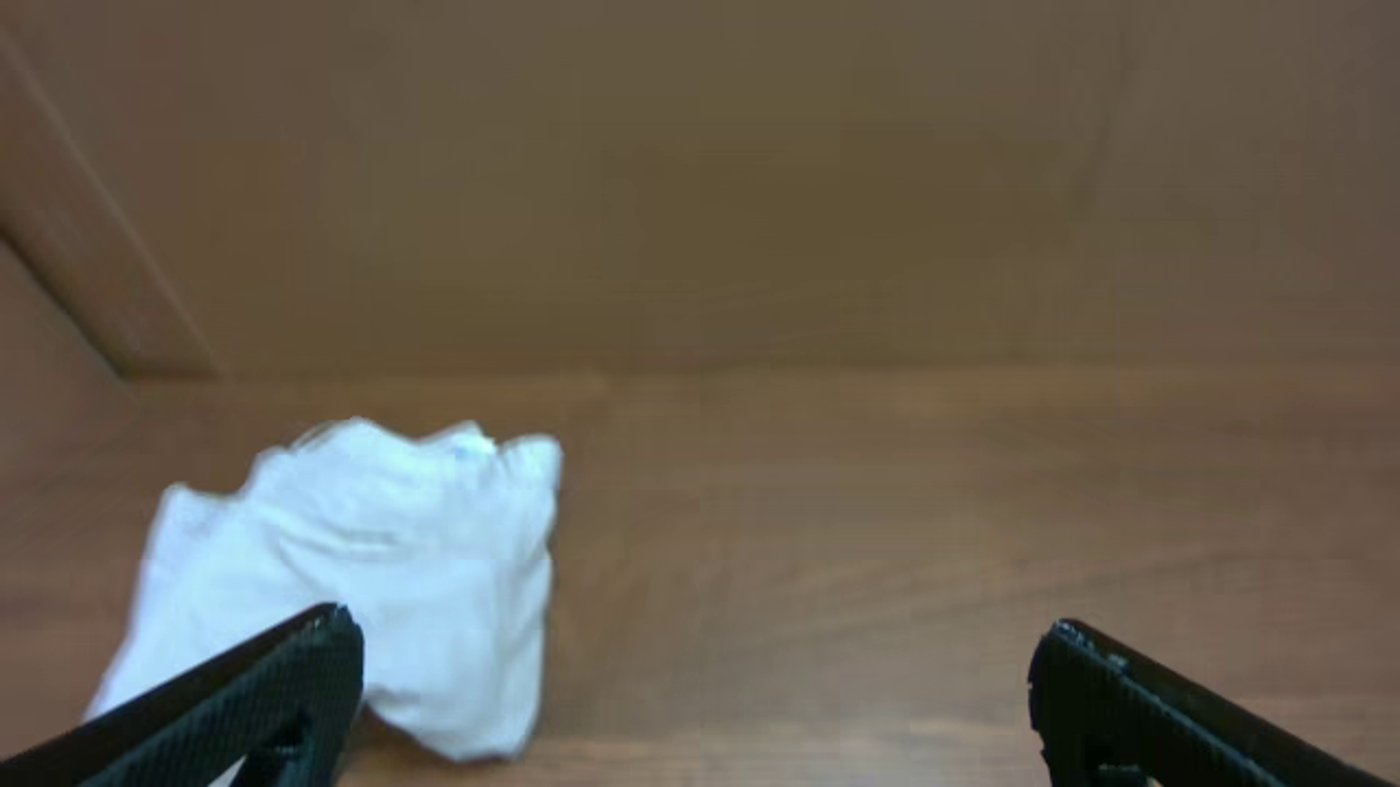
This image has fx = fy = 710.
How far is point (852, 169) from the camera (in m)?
0.588
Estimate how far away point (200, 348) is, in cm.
68.3
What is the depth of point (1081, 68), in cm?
54.2
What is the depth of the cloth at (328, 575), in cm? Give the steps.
Actual size ≈ 27.5 cm
Edge pixels: (145, 554), (544, 601)
Size in pixels = √((544 - 145)² + (601 - 554)²) = 402 px
Distance = focal length · actual size / size in pixels = 710 · 27.5 / 402 = 48.6 cm
